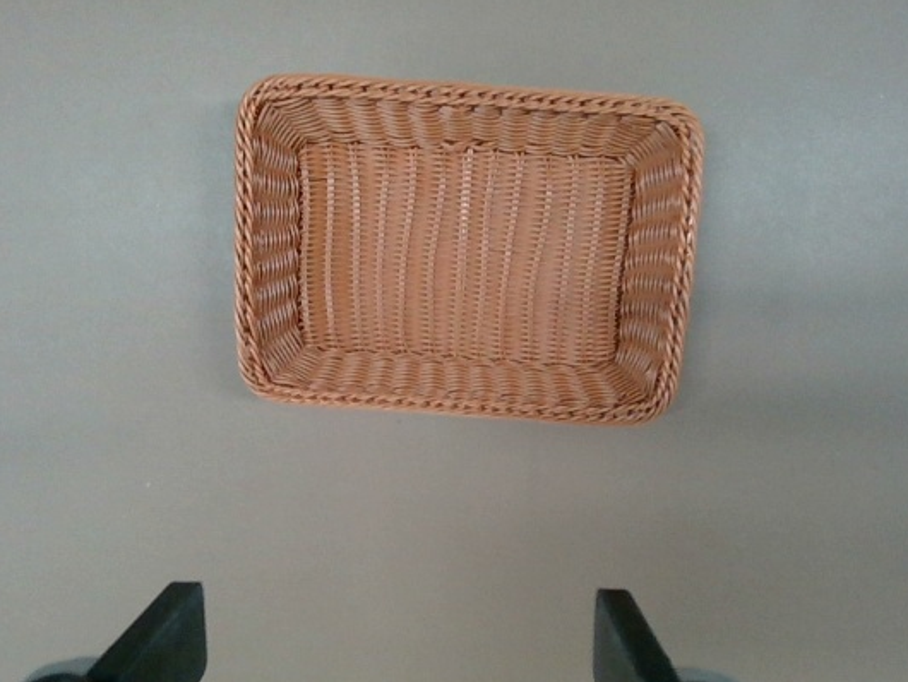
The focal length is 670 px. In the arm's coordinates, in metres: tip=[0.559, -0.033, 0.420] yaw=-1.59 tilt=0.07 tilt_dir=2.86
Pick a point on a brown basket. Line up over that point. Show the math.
Brown basket: at (458, 247)
Where the gripper would land: (438, 375)
Error right in the picture ≈ 0.018 m
Error up in the picture ≈ 0.105 m
Picture right, in the arm's axes = (cos(yaw), sin(yaw)) = (cos(-1.59), sin(-1.59)) = (-0.019, -1.000)
Picture up, in the arm's axes = (-sin(yaw), cos(yaw)) = (1.000, -0.019)
Move = error right × picture right + error up × picture up = 0.018 × (-0.019, -1.000) + 0.105 × (1.000, -0.019) = (0.105, -0.020) m
New position = tip + move = (0.559, -0.033) + (0.105, -0.020) = (0.664, -0.053) m
Length of the move = √(0.105² + (-0.020)²) = 0.107 m
Lined up to begin with (within 0.02 m)? 0.107 ≥ 0.02, so no
